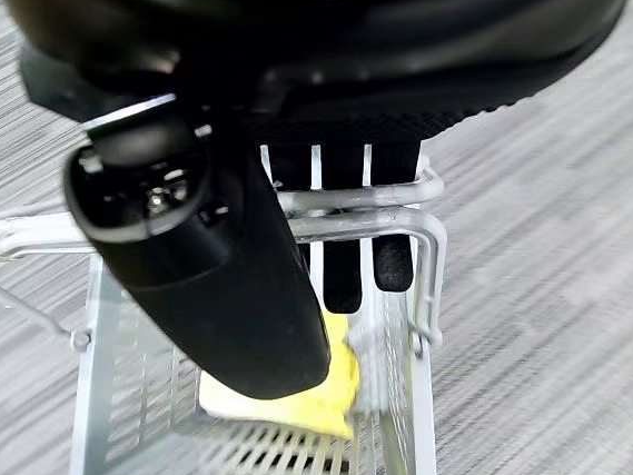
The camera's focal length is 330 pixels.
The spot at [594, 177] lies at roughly 0.696 meters from the camera.
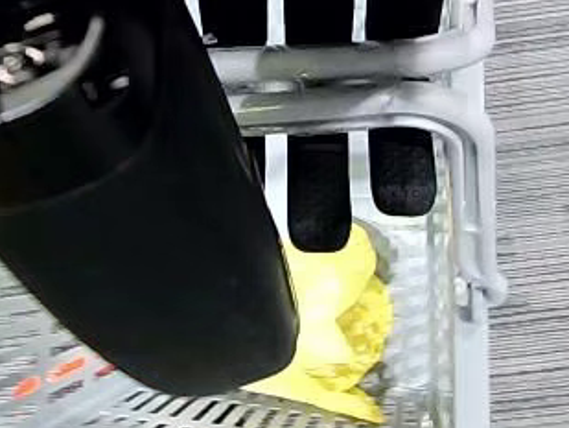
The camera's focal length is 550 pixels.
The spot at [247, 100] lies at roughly 0.106 meters from the camera.
